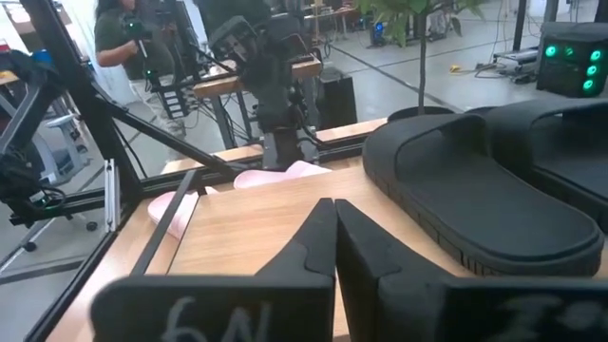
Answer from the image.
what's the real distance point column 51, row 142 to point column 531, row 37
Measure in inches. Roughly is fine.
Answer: Approximately 212 in.
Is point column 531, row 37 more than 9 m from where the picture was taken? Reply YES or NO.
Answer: NO.
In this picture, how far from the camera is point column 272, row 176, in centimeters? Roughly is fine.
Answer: Approximately 60 cm.
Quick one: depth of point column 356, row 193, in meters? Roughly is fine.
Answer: Approximately 0.30 m.
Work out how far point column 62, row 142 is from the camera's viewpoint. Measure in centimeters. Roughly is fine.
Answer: Approximately 218 cm.
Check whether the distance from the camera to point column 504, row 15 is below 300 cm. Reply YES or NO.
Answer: NO.
